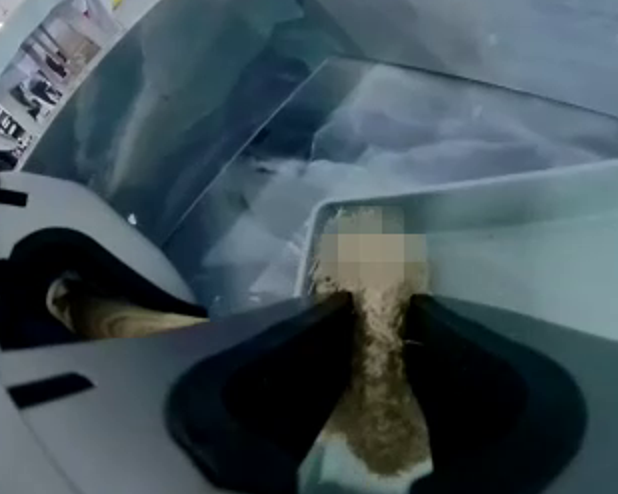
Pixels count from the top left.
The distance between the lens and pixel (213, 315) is twenty-one centimetres.
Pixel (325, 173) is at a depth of twenty centimetres.
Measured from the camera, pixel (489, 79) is fourteen centimetres away.
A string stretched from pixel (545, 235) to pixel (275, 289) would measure fifteen centimetres.
